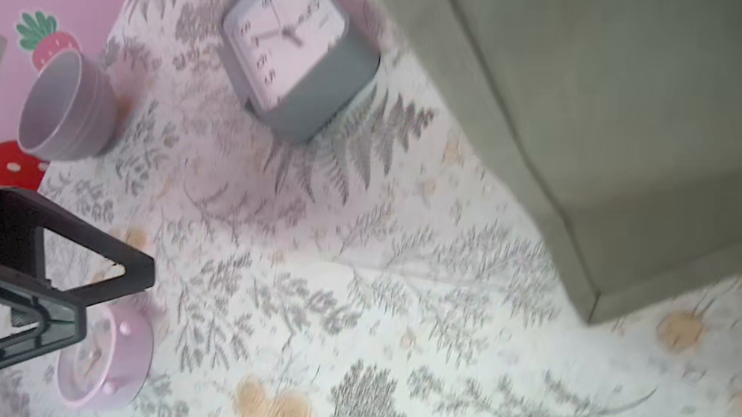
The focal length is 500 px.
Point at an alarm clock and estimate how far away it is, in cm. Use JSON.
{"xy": [298, 60], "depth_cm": 39.8}
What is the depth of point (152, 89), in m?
0.560
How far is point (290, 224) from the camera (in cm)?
39.4
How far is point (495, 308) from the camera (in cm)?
29.0
